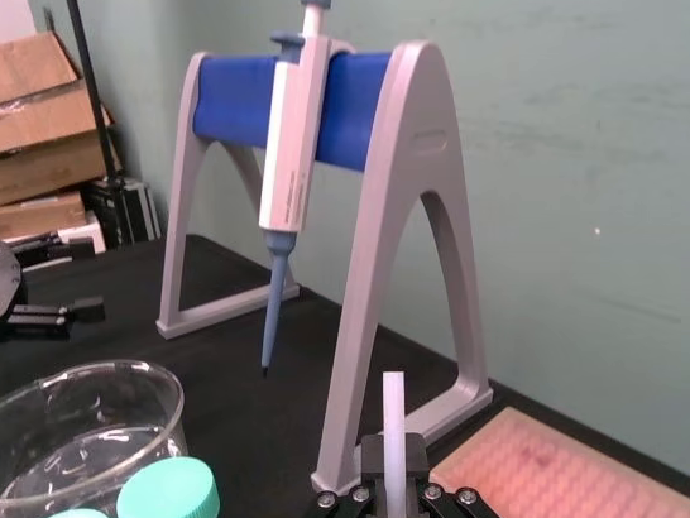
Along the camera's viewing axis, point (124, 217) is 1.2 m out.
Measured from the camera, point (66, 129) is 1.6 m away.
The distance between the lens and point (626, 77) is 0.5 m.
